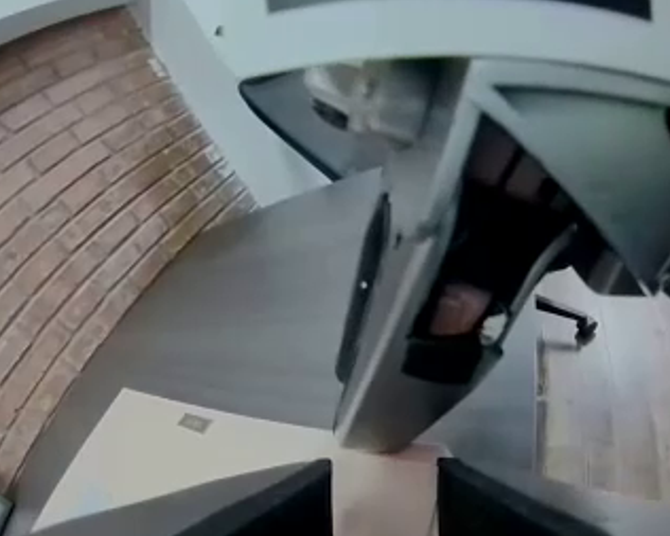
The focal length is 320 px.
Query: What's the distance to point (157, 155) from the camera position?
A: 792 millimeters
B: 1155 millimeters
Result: A: 792 millimeters
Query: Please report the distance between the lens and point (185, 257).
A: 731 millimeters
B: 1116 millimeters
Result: A: 731 millimeters
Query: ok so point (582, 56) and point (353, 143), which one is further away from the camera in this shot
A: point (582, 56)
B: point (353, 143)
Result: B: point (353, 143)
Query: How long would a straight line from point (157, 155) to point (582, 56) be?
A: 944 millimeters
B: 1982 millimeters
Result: A: 944 millimeters
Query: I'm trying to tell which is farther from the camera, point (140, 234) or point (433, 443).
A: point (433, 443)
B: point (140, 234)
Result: B: point (140, 234)
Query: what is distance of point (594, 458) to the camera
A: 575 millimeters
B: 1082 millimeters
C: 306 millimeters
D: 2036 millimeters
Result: A: 575 millimeters
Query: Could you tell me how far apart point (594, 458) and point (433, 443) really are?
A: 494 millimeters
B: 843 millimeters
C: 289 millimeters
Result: B: 843 millimeters
